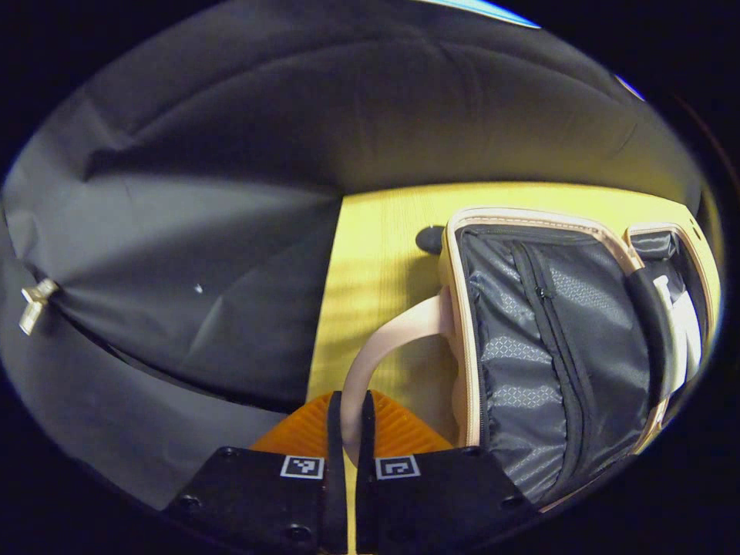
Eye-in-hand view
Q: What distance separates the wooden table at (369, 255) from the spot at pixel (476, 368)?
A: 8.8 in
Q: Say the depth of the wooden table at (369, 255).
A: 12.8 in
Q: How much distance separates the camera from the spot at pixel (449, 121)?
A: 8.8 in
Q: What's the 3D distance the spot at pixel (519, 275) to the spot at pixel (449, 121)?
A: 8.2 in
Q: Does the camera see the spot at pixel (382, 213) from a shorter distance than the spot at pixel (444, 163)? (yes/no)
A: no
